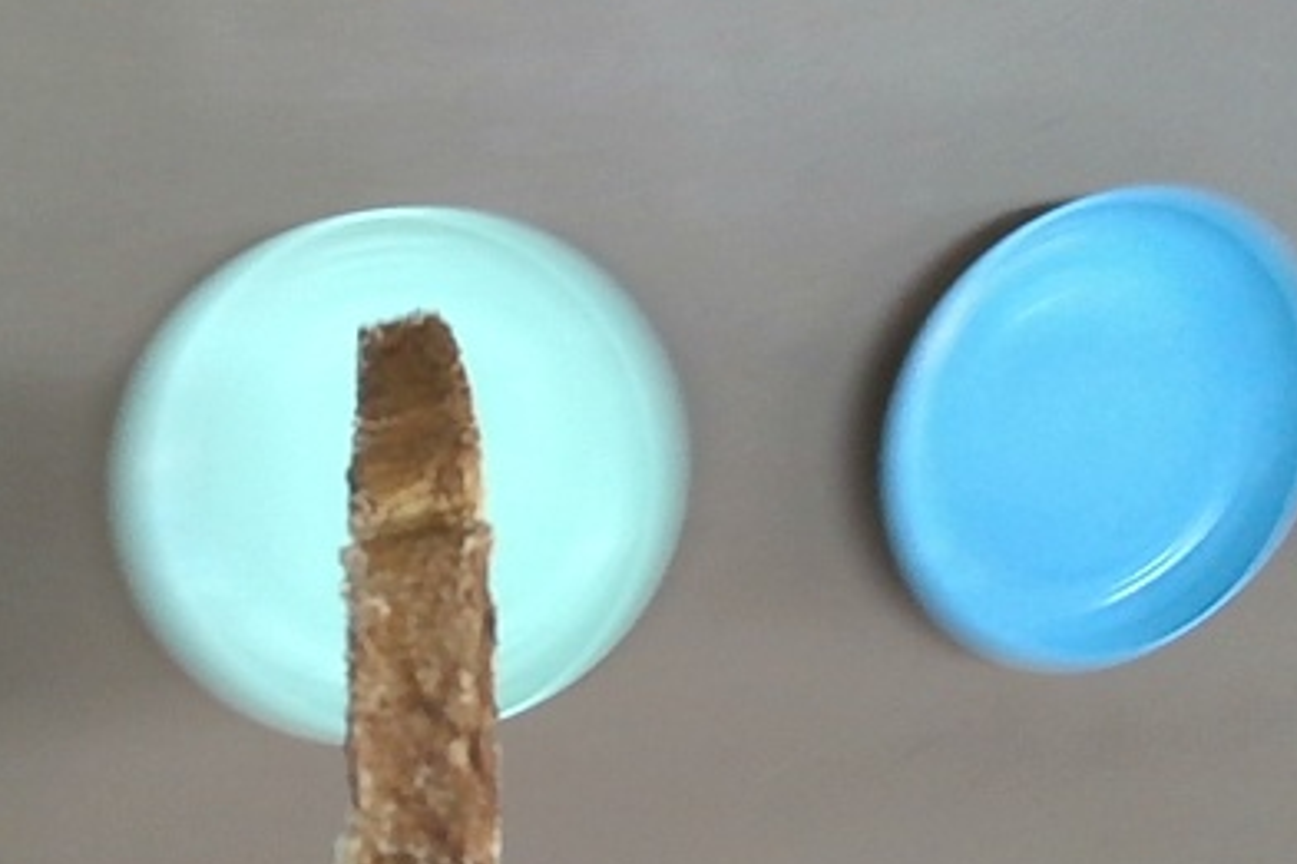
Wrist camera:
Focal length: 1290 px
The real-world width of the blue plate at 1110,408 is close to 8.1 inches.
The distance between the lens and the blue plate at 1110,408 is 21.1 inches.
